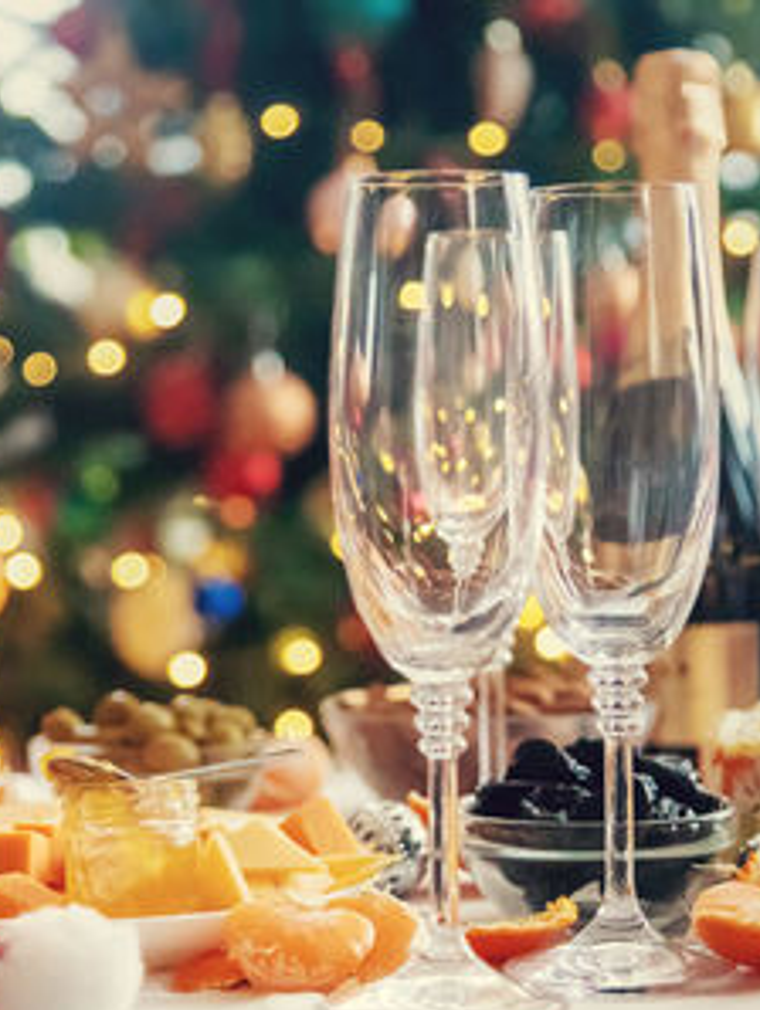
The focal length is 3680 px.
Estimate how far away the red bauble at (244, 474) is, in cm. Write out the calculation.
Edge pixels: (206, 473), (282, 476)
Actual span ≈ 5.2 cm
Span in pixels = √((282 − 206)² + (476 − 473)²) = 76 px
Distance = focal length × actual span ÷ span in pixels = 3680 × 5.2 ÷ 76 = 251.8 cm
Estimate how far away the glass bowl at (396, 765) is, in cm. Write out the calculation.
Edge pixels: (328, 746), (593, 722)
Actual span ≈ 10.2 cm
Span in pixels = √((593 − 328)² + (746 − 722)²) = 266 px
Distance = focal length × actual span ÷ span in pixels = 3680 × 10.2 ÷ 266 = 141.1 cm
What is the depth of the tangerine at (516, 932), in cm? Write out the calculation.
Edge pixels: (466, 942), (579, 909)
Actual span ≈ 3.6 cm
Span in pixels = √((579 − 466)² + (942 − 909)²) = 118 px
Distance = focal length × actual span ÷ span in pixels = 3680 × 3.6 ÷ 118 = 112.3 cm
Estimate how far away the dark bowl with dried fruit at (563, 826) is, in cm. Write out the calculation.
Edge pixels: (466, 833), (730, 833)
Actual span ≈ 8.5 cm
Span in pixels = 730 − 466 = 264 px
Distance = focal length × actual span ÷ span in pixels = 3680 × 8.5 ÷ 264 = 118.5 cm
